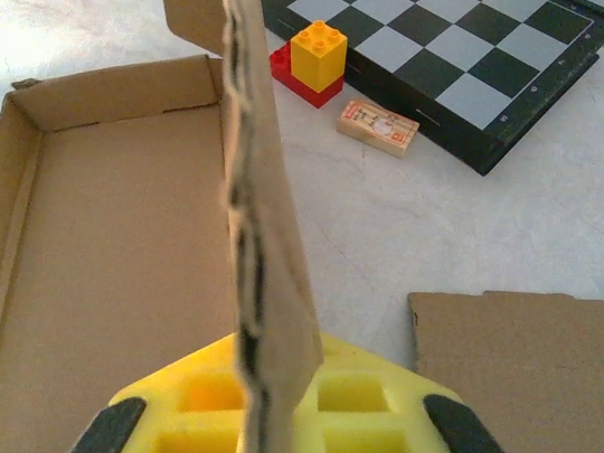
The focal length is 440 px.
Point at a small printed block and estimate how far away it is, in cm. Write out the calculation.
Position in the image: (386, 131)
Opposite edges: (342, 112), (409, 140)
Apparent span = √((409 − 342)² + (140 − 112)²) = 73 px
True span ≈ 5.8 cm
Depth = focal length × true span / apparent span = 440 × 5.8 / 73 = 35.0 cm
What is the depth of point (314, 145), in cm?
35.9
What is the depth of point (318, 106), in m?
0.378
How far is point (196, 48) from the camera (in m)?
0.430
